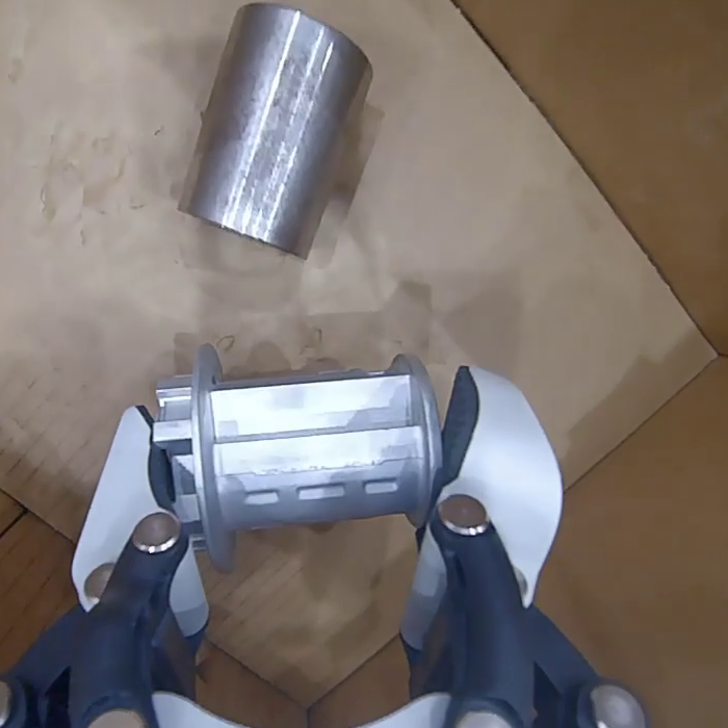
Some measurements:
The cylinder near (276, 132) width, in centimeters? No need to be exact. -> 4cm
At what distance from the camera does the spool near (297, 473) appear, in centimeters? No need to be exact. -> 11cm
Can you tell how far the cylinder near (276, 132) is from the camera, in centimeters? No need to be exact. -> 13cm
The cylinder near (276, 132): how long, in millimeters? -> 55mm
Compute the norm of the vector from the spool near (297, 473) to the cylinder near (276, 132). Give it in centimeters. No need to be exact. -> 8cm
